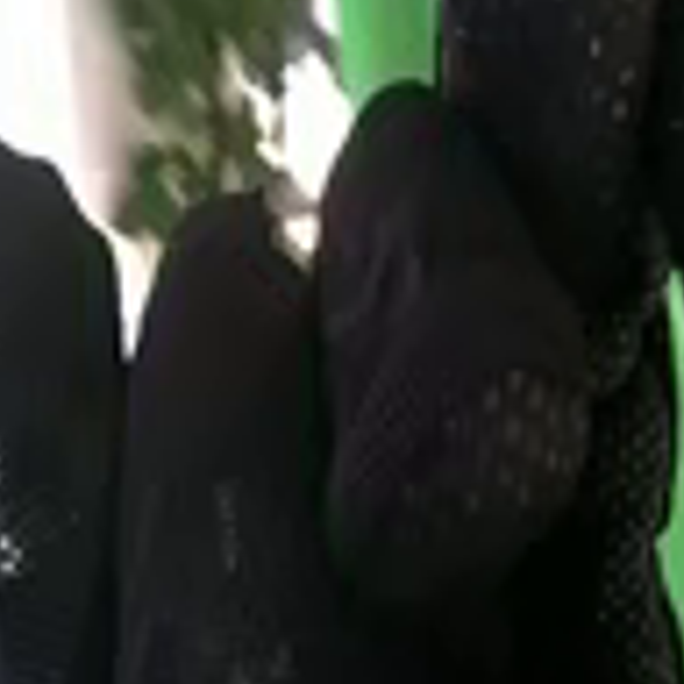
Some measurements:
Need depth of the spot at pixel <81, 153> from the camera.
a. 2.92m
b. 0.96m
c. 0.55m
d. 1.67m
a
How far off is the spot at pixel <203, 46> from whoever took this picture?
a. 2.93m
b. 1.80m
a
What's the depth of the spot at pixel <174, 103> in this frame?
a. 1.80m
b. 2.95m
b
please estimate depth for the spot at pixel <210, 110>
a. 3.00m
b. 8.64m
c. 1.77m
d. 5.09m
a
